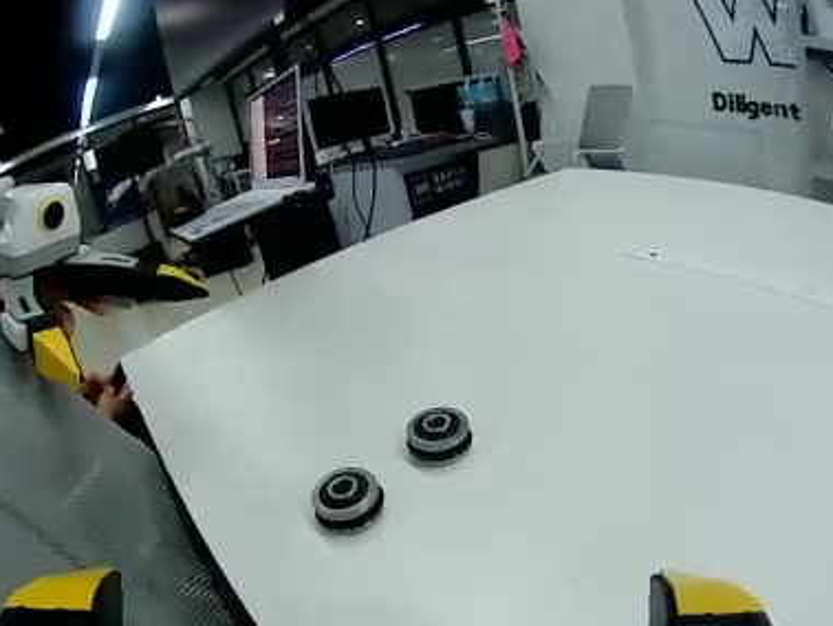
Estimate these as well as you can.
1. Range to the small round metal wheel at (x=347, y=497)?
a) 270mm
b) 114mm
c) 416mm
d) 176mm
a
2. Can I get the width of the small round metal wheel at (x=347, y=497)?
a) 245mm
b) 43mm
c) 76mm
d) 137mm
b
